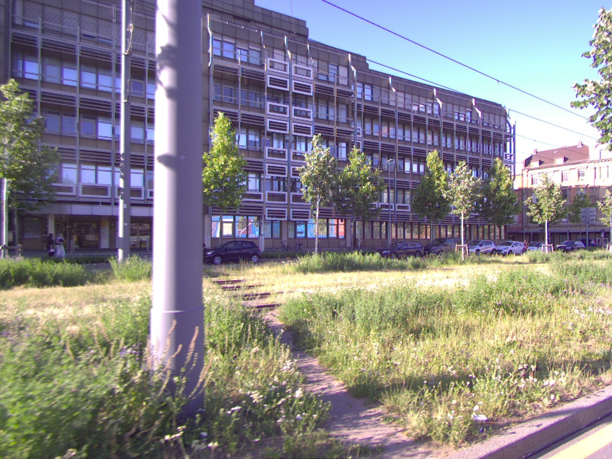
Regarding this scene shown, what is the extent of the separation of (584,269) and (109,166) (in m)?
33.2

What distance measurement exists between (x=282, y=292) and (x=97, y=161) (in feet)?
102

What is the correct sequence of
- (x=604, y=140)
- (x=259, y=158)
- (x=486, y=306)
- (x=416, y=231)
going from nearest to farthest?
(x=486, y=306), (x=604, y=140), (x=259, y=158), (x=416, y=231)

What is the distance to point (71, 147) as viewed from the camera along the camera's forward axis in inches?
1225

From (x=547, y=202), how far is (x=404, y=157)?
22.3 meters

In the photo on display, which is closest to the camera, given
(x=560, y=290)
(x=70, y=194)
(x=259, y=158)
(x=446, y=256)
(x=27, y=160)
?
(x=560, y=290)

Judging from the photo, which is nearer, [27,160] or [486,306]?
[486,306]

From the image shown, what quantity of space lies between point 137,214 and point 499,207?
1444 inches

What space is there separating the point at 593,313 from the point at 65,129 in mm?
35837

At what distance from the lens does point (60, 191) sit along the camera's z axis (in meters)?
31.6

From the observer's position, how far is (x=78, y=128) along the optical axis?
32.4m

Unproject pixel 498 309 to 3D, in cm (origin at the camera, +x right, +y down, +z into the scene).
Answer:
(326, 130, 624)

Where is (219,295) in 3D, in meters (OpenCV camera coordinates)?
(-1.70, 1.25, 7.55)

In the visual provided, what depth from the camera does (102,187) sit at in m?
32.9

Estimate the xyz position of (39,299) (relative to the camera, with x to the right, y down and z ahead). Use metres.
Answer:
(-4.93, 1.24, 7.18)

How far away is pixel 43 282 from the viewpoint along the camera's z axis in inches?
404

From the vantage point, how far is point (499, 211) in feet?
136

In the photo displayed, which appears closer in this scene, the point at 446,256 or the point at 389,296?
the point at 389,296

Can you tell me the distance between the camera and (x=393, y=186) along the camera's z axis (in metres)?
45.5

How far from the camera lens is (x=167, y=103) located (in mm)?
2695

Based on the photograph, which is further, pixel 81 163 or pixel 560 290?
pixel 81 163

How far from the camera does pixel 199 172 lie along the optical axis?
116 inches

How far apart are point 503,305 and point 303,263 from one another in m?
9.08
